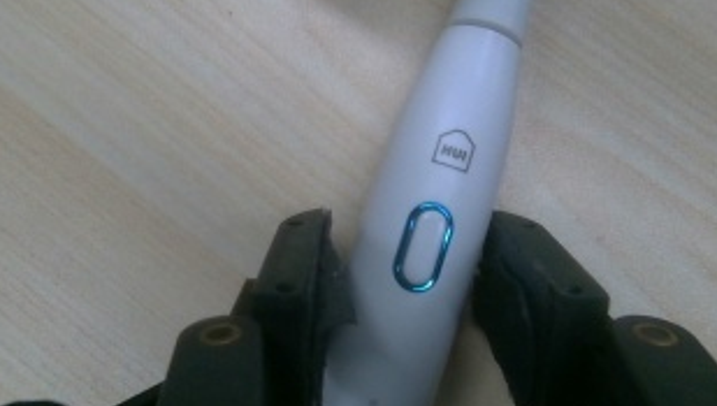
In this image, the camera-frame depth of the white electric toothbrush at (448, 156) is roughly 8.6 centimetres.
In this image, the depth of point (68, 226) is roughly 12.0 centimetres.
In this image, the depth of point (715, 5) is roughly 11.6 centimetres.
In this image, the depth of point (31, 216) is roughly 12.0 centimetres.
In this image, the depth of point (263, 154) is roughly 11.8 centimetres.
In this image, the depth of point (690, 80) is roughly 11.5 centimetres.
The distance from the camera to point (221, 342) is 6.6 centimetres.
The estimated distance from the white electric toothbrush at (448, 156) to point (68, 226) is 9.2 centimetres.
